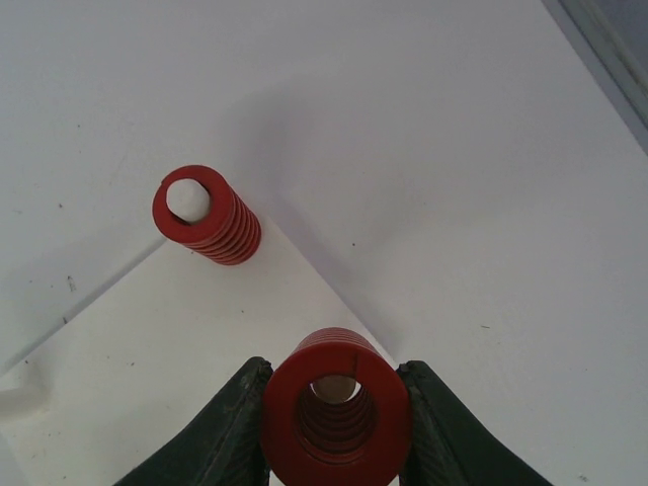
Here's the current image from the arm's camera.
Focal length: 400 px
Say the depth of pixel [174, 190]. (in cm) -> 14
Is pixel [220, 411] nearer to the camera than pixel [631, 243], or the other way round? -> pixel [220, 411]
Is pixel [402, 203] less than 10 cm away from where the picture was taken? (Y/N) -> N
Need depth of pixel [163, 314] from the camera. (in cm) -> 19
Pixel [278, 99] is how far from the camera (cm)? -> 23
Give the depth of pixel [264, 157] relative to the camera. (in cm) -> 22
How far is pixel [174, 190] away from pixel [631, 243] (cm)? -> 22
